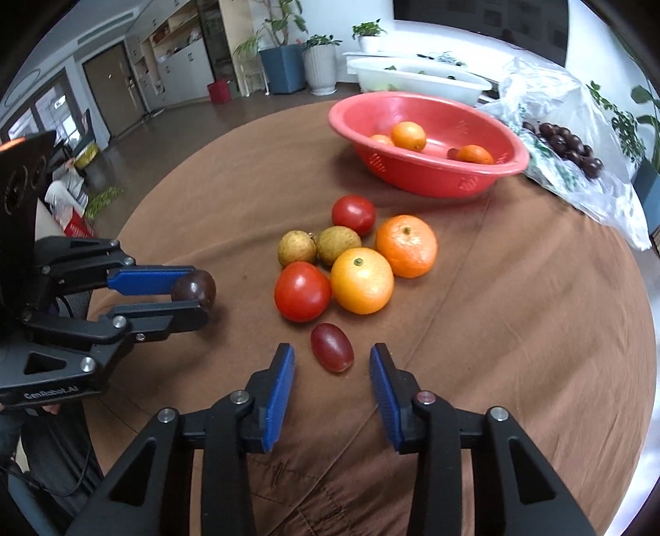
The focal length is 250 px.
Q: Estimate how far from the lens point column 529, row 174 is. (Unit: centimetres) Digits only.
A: 20.6
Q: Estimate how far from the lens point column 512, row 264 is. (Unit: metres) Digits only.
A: 0.159
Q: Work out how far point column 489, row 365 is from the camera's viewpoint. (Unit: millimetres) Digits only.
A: 123
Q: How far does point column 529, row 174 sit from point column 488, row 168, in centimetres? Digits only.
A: 14.8
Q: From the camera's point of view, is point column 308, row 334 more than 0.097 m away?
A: Yes.
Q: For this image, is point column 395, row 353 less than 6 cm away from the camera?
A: No.
